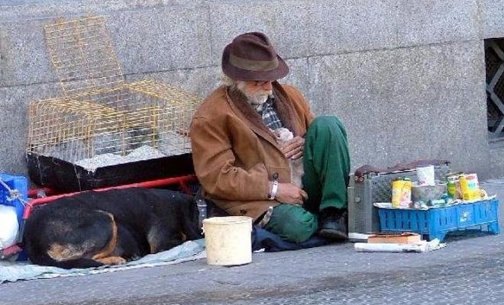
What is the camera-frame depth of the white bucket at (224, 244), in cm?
1289.8
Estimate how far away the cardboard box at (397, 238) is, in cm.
1352.3
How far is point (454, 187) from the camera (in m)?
14.000
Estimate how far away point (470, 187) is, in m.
13.957
